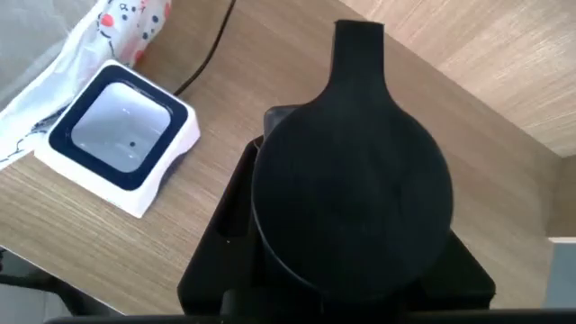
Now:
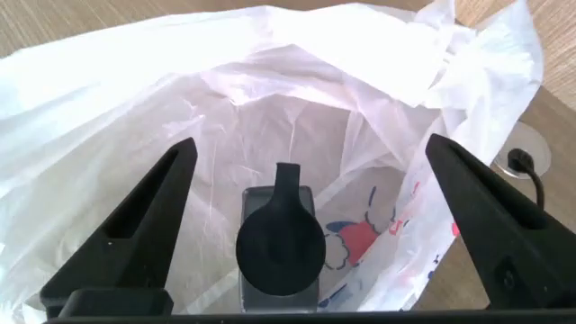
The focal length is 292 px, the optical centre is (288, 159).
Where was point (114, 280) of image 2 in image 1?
on the gripper
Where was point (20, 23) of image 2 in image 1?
out of view
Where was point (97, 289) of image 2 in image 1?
on the gripper
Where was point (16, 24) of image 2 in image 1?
out of view
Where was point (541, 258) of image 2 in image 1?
on the gripper
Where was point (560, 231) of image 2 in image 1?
on the gripper
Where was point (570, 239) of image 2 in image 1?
on the gripper
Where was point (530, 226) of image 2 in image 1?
on the gripper
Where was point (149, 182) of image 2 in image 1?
on the gripper
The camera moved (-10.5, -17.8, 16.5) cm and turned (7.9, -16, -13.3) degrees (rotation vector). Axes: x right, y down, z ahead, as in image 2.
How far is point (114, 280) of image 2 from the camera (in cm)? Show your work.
Same point in image 1: it moves with the camera, so can't triangulate
Depth ~ 6.5 cm
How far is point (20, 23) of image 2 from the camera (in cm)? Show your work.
Same point in image 1: out of view, so can't triangulate
Depth ~ 24.2 cm
